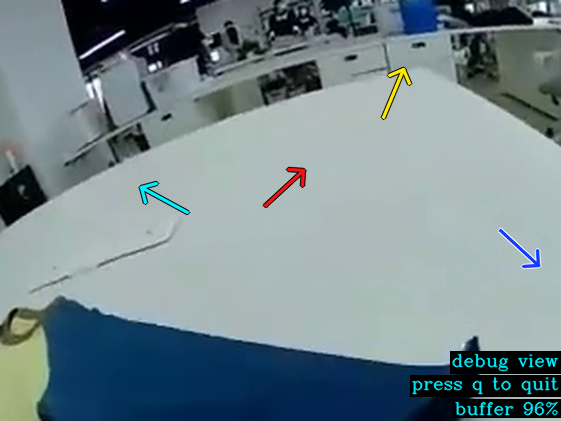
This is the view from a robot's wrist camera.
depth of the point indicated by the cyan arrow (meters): 0.697
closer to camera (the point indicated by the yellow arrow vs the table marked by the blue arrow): table marked by the blue arrow
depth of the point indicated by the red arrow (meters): 0.472
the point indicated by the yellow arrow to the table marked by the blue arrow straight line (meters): 2.120
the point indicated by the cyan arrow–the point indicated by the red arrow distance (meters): 0.373
